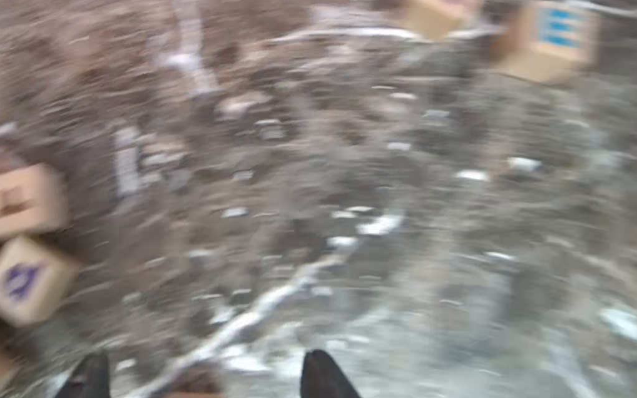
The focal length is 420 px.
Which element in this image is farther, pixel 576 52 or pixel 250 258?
pixel 576 52

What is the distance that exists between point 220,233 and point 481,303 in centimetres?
13.7

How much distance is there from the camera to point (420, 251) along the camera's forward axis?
254 millimetres

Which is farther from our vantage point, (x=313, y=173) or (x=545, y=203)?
(x=545, y=203)

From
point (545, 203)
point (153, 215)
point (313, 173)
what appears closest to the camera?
point (153, 215)

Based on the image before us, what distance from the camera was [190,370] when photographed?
0.22 metres

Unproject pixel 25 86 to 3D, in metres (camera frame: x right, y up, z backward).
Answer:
(-0.181, 0.064, -0.222)

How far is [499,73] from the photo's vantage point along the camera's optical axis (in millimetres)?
281

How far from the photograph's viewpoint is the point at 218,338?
0.23 m

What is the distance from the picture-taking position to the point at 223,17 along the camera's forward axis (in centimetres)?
25.3

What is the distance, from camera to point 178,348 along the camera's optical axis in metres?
0.22

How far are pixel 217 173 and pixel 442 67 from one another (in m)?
0.15

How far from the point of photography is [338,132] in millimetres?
256

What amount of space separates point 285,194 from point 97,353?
0.421 feet

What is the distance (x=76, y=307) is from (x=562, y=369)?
246 millimetres

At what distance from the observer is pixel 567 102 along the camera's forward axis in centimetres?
28.4

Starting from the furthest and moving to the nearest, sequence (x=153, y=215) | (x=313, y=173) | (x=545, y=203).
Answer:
(x=545, y=203), (x=313, y=173), (x=153, y=215)

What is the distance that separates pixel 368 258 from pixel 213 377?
0.10 metres

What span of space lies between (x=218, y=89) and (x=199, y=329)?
12.8cm

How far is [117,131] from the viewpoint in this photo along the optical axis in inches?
9.03

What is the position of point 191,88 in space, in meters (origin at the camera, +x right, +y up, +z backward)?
(-0.077, 0.063, -0.243)

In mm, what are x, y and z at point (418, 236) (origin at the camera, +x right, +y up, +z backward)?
(50, -17, -255)
